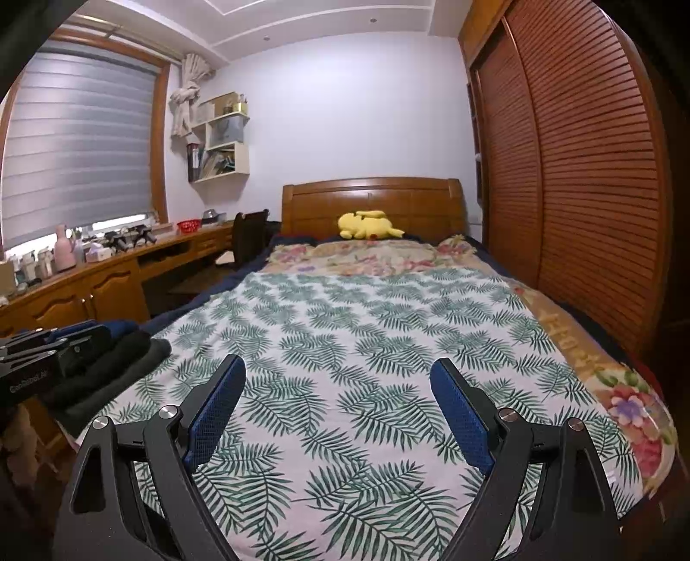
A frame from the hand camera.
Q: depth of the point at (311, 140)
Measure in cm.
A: 196.4cm
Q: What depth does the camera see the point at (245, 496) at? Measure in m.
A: 0.256m
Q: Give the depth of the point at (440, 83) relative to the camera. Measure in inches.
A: 62.2in
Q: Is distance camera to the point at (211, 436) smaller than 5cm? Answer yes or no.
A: no
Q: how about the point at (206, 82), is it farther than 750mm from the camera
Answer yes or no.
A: yes
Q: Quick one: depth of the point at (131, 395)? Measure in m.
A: 0.405m
